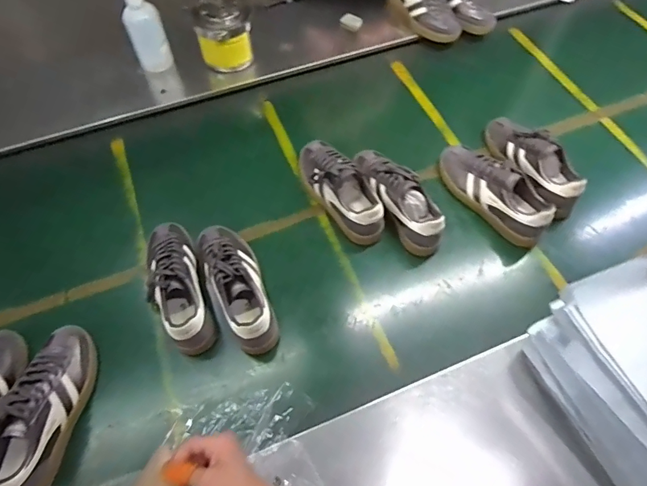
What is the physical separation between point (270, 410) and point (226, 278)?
0.219 meters

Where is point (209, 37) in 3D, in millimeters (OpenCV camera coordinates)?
(-253, -453, 980)

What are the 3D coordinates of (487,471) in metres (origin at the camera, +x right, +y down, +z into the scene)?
(0.238, 0.330, 0.634)

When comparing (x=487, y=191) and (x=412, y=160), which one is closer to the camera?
(x=487, y=191)

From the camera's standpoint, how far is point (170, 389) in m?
0.766

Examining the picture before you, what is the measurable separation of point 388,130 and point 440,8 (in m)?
0.405

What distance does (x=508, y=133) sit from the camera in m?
0.928

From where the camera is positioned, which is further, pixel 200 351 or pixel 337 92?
pixel 337 92

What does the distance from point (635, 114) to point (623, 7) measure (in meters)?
0.335

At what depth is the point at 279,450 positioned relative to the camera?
633mm

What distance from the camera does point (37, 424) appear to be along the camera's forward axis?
629 mm

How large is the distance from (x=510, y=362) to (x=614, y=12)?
109.4 centimetres

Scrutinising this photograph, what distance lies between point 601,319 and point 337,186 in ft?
1.513

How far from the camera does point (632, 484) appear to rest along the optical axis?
0.595 meters

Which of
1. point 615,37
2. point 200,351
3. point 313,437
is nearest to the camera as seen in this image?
point 313,437

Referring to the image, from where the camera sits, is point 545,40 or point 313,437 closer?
point 313,437

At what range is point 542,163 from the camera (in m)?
0.843

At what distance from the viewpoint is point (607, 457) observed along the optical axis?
61.8 centimetres

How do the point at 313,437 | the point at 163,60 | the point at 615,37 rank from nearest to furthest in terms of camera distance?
the point at 313,437 → the point at 163,60 → the point at 615,37

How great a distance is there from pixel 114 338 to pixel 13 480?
0.812ft

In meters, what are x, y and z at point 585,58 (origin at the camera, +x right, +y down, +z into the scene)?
(0.768, -0.540, 1.303)

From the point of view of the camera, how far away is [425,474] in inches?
24.95

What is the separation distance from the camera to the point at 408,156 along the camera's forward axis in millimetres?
1456
